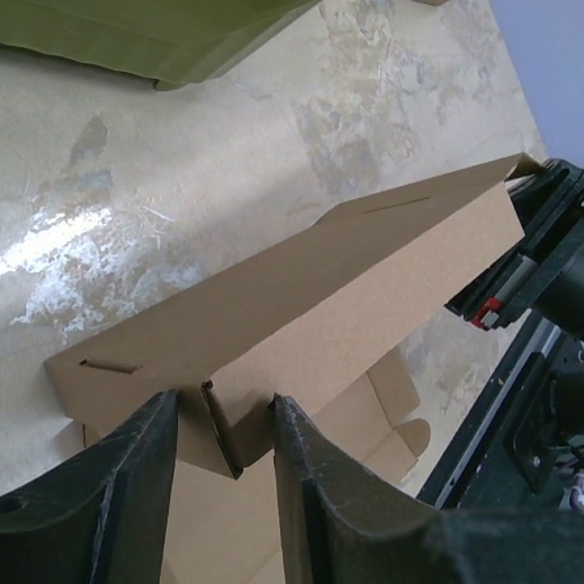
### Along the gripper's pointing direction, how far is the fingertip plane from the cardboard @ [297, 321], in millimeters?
27mm.

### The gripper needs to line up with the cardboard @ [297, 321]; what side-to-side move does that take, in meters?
Right by 0.023m.

